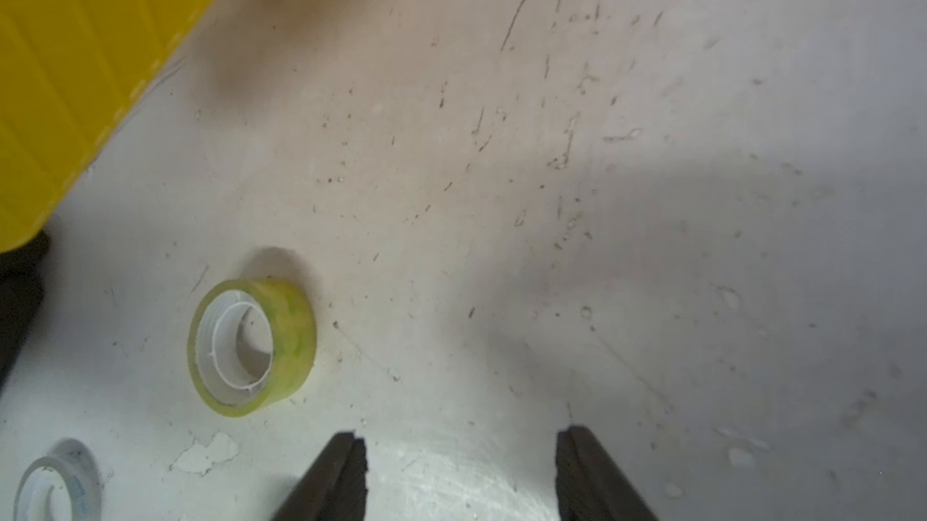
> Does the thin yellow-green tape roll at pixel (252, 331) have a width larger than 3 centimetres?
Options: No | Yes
Yes
